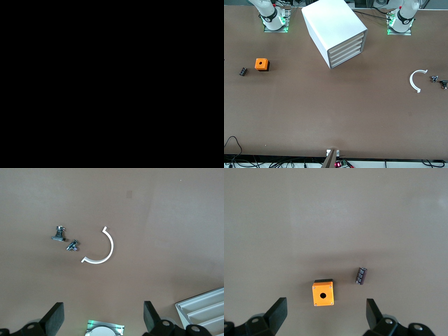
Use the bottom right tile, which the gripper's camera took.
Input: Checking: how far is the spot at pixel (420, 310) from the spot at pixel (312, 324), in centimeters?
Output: 45.7 centimeters.
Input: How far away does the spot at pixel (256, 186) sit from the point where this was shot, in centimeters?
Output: 47.7 centimeters.
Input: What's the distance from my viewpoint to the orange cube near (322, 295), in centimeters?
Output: 49.1 centimeters.
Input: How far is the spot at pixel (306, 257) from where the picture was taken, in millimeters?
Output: 523 millimeters.
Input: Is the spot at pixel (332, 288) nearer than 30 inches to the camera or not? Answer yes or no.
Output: Yes.
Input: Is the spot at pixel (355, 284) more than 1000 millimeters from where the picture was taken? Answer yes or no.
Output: No.
